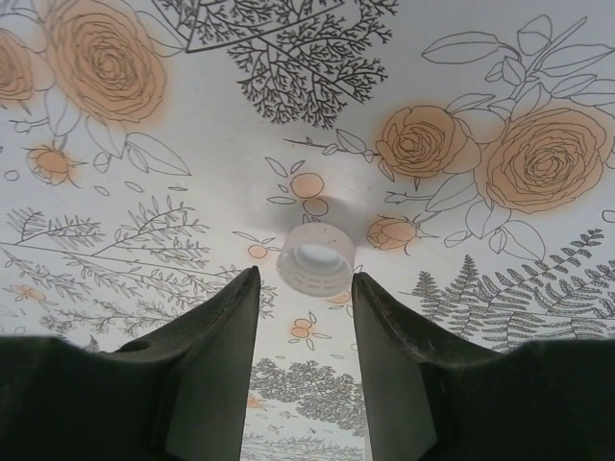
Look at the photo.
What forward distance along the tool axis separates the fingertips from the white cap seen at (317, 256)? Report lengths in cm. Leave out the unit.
0.8
